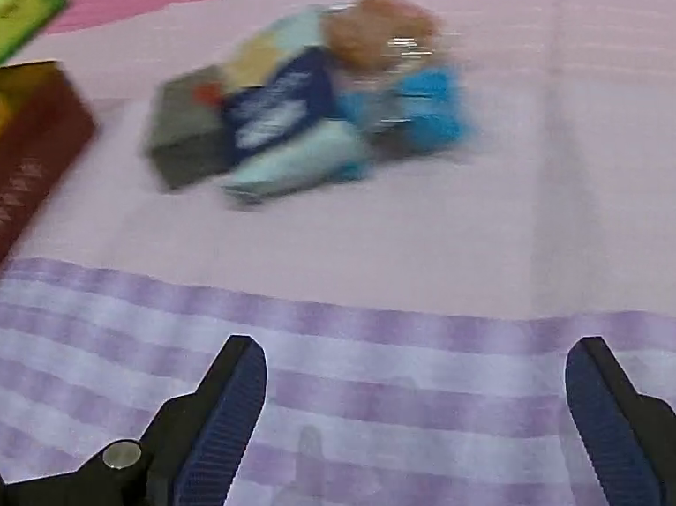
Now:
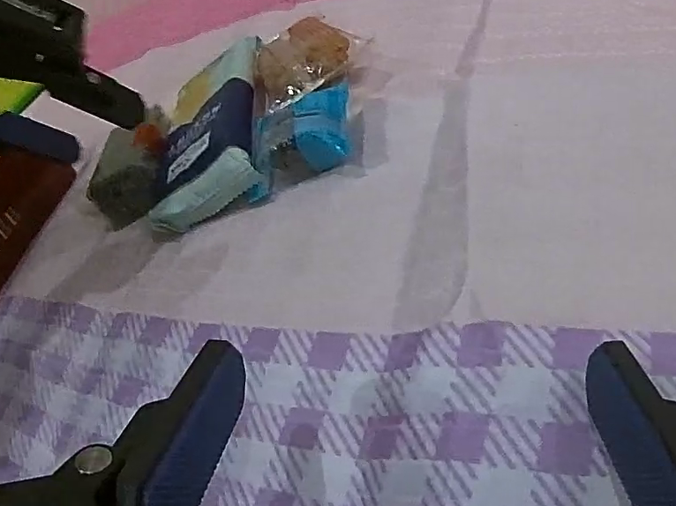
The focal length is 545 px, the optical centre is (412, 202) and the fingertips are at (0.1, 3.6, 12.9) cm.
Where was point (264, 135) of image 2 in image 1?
[360, 109]
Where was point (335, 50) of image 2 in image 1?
[422, 33]
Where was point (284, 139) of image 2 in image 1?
[398, 118]
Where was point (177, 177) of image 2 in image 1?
[260, 143]
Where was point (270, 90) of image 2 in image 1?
[357, 64]
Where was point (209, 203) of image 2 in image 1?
[303, 174]
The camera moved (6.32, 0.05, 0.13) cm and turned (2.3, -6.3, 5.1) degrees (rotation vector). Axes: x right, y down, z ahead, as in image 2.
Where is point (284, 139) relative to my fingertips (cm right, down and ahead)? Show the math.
Match in image 1: (398, 118)
Lens distortion: small
Without the rotation = (398, 118) rotated by (-2.3, 6.3, -5.1) degrees = (451, 139)
Parallax in x = 451 − 284 = 167 px
Pixels from centre = 451 − 412 = 39 px
Depth = (focal length × move right − pixels from centre × move ahead) ÷ parallax = (545 × 6.32 − 39 × 0.13) ÷ 167 = (3444.4 − 5.07) ÷ 167 = 3439.33 ÷ 167 = 20.6 cm
Right of the camera = (x − centre x) × depth ÷ focal length = (284 − 412) × 20.6 ÷ 545 = -4.8 cm
Down from the camera = (y − centre y) × depth ÷ focal length = (139 − 202) × 20.6 ÷ 545 = -2.4 cm
From the fingertips = (right, down, depth) − fingertips = (-4.8, -2.4, 20.6) − (0.1, 3.6, 12.9) = (-4.9, -6.0, 7.7) cm
Is that point where the fingertips would close? no
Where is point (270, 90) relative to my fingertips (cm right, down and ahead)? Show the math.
Match in image 1: (357, 64)
Lens distortion: small
Without the rotation = (357, 64) rotated by (-2.3, 6.3, -5.1) degrees = (406, 91)
Parallax in x = 406 − 270 = 136 px
Pixels from centre = 406 − 412 = -6 px
Depth = (focal length × move right − pixels from centre × move ahead) ÷ parallax = (545 × 6.32 − (-6) × 0.13) ÷ 136 = (3444.4 − (-0.78)) ÷ 136 = 3445.18 ÷ 136 = 25.3 cm
Right of the camera ≈ -6.9 cm
Down from the camera ≈ -5.4 cm
From the fingertips = (right, down, depth) − fingertips = (-6.9, -5.4, 25.3) − (0.1, 3.6, 12.9) = (-7.0, -9.0, 12.4) cm
Is that point where the fingertips would close? no
